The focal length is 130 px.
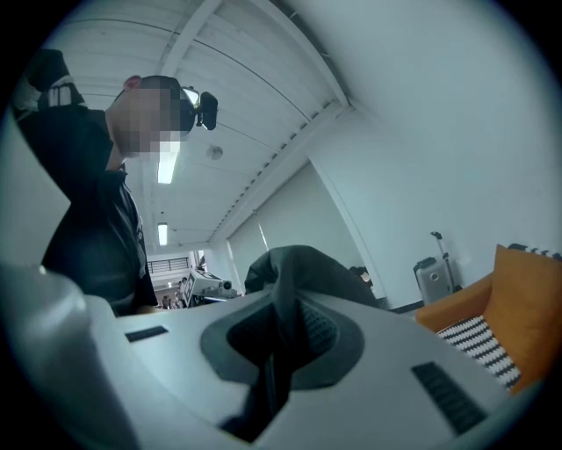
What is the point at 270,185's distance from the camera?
8.223 feet

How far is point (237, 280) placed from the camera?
3.653 m

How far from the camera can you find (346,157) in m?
1.554

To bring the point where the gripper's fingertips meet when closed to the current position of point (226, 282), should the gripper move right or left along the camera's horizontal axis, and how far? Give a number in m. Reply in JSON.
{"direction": "left", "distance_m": 0.119}

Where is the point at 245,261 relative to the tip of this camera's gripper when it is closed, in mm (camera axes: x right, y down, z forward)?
(-1032, 920, 3255)

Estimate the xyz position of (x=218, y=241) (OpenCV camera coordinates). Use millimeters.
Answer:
(-2126, 534, 3970)

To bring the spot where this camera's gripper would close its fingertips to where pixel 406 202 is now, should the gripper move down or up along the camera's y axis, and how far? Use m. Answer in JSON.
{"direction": "up", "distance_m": 0.289}

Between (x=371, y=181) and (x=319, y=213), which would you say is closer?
(x=371, y=181)

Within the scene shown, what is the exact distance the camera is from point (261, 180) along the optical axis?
246.1 cm

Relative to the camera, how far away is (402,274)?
3.762ft

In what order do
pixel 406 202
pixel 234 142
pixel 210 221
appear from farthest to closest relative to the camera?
1. pixel 210 221
2. pixel 234 142
3. pixel 406 202

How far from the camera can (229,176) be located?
224.8cm

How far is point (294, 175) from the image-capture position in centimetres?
231.2

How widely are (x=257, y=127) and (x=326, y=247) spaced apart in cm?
199.2

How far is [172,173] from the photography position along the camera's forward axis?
4.157ft

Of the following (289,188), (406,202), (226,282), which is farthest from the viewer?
(289,188)

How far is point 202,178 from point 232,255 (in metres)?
2.493

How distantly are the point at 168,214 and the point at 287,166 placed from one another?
2.673 metres

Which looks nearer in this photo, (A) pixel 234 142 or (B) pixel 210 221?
(A) pixel 234 142

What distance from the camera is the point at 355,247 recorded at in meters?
1.669

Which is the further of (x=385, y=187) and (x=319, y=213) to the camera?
(x=319, y=213)

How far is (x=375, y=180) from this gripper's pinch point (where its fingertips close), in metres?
1.727

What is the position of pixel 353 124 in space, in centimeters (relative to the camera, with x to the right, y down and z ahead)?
(92.8, -135.8, 143.9)

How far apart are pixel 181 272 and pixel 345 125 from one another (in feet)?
29.062

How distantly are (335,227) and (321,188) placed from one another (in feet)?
2.069

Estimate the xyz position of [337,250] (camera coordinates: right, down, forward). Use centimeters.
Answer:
(76.0, 38.1, 183.0)

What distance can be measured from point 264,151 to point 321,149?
92.2cm
